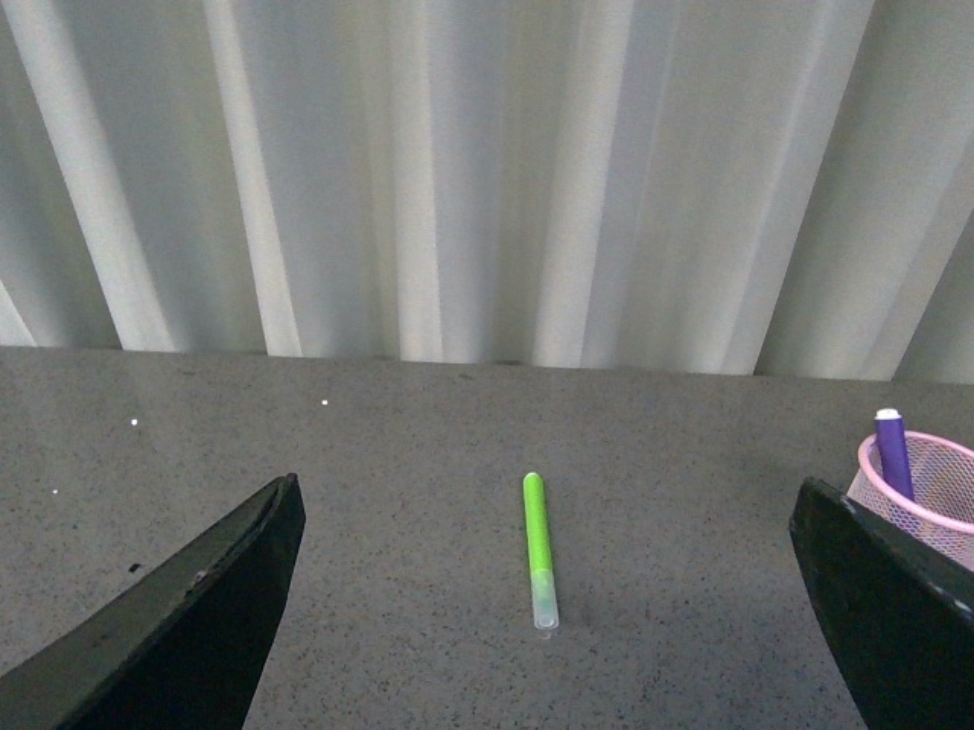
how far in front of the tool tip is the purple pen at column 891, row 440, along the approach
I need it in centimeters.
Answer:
24.6 cm
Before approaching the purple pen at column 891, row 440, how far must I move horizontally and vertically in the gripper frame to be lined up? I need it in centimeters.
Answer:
26.0 cm to the right; 16.8 cm down
